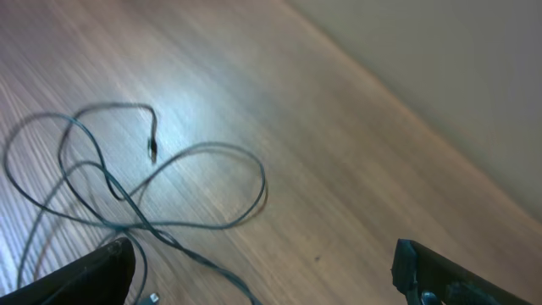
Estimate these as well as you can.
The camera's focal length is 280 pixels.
Let me know the depth of the pale wall seen at x=440, y=68. Answer in centimeters.
Answer:
42.5
Give me the depth of the spot at x=523, y=173. Answer in centimeters.
Answer:
42.2
Guess how far the spot at x=168, y=23 is from the lens. Answer in centimeters.
Answer:
50.8
Okay, the spot at x=439, y=95 versus the spot at x=147, y=249: which one's closer to the camera?
Answer:
spot at x=147, y=249
Taking the spot at x=339, y=174 as the reference, how far behind it is the spot at x=412, y=99 in depth, in centimeters?
Answer:
7.2
What's the distance to the spot at x=464, y=253 from the camera position, in centimeters?
Answer:
39.2
